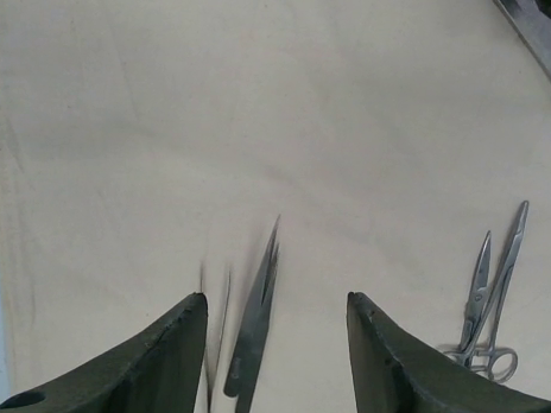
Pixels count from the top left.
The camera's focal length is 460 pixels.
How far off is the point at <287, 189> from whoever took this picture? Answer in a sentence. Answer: The depth of the point at <287, 189> is 26.1 cm.
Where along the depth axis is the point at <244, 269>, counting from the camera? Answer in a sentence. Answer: The point at <244, 269> has a depth from the camera of 27.6 cm.
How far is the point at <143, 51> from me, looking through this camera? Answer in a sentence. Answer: The estimated depth of the point at <143, 51> from the camera is 23.0 cm.
